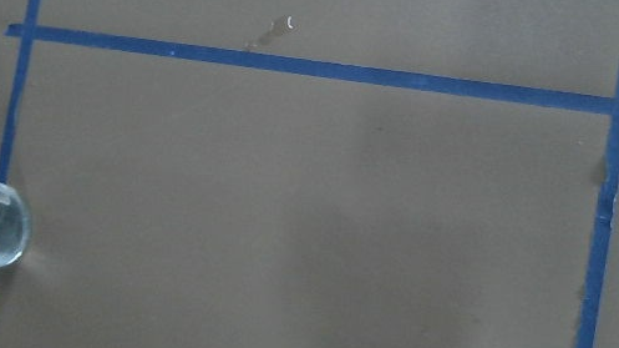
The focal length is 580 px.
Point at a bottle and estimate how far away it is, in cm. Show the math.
Pixel: (5, 213)
Edge pixels: (6, 185), (6, 265)
Size in pixels = 265 - 185 = 80 px
True size: about 5.4 cm
Depth = focal length * true size / size in pixels = 580 * 5.4 / 80 = 39.1 cm
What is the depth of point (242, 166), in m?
0.376
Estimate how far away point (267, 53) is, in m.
0.377
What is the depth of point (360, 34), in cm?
36.7
